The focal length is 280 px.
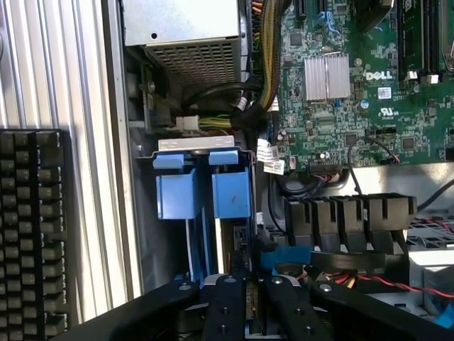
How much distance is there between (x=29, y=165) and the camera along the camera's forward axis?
0.303 m

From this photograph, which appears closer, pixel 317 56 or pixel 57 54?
pixel 317 56

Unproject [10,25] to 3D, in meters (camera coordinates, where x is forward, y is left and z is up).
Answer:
(0.327, 0.254, 0.174)

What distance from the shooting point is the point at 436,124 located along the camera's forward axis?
286mm

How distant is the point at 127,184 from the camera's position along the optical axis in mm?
154

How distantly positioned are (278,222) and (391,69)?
0.647ft

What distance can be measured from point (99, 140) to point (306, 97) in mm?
241

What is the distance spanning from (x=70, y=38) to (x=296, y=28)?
25.9 cm

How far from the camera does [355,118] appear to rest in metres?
0.290

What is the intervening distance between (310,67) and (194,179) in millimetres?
190

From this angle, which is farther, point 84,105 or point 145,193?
point 84,105

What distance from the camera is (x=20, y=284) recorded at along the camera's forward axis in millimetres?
312

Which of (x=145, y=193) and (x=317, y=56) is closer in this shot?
(x=145, y=193)

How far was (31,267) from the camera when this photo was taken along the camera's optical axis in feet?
1.019

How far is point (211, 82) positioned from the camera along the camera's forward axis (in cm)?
23.1

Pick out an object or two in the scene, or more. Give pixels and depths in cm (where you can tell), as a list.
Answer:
- keyboard [32, 235]: 30.7 cm
- disk [250, 302]
- motherboard [355, 85]: 28.8 cm

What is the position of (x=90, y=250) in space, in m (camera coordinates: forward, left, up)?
(0.343, 0.168, -0.095)

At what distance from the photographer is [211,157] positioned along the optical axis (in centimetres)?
15.9
